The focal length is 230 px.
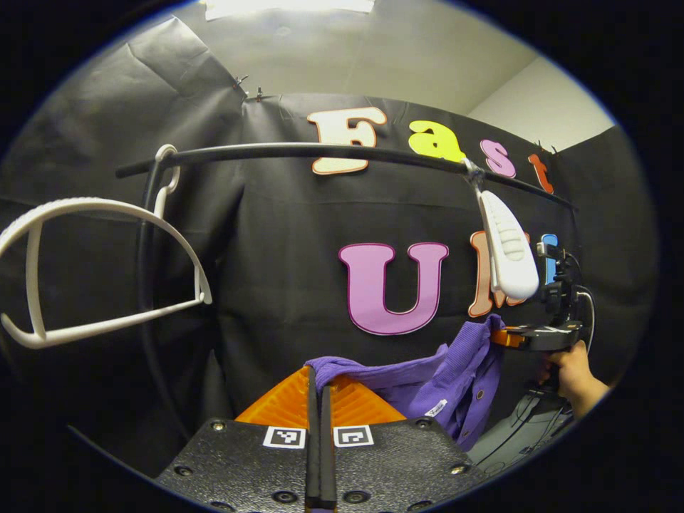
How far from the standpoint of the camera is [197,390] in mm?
347

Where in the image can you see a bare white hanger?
(97, 214)

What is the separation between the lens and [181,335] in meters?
0.347

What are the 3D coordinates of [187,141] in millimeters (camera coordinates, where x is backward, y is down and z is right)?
(-339, -282, -317)

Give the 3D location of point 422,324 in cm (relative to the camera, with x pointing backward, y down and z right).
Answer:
(-58.3, 21.2, 22.7)

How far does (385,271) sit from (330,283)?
0.147 meters

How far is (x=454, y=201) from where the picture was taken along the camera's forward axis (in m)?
0.632

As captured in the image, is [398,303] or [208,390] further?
[398,303]

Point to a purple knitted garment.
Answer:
[425, 377]

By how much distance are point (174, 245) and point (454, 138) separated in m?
0.961

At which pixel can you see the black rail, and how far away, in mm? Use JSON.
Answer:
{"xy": [304, 151], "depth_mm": 190}

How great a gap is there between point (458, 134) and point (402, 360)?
94.1 centimetres

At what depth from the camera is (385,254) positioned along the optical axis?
595 mm

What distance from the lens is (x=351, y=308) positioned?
1.857 ft

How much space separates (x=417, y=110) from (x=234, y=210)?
2.721 ft

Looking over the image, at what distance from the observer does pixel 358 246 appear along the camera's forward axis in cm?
58.8

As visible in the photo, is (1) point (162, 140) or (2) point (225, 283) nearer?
(1) point (162, 140)

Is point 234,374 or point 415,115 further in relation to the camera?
point 415,115

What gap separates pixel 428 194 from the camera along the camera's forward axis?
0.628 m

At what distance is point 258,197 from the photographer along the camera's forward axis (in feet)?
1.855
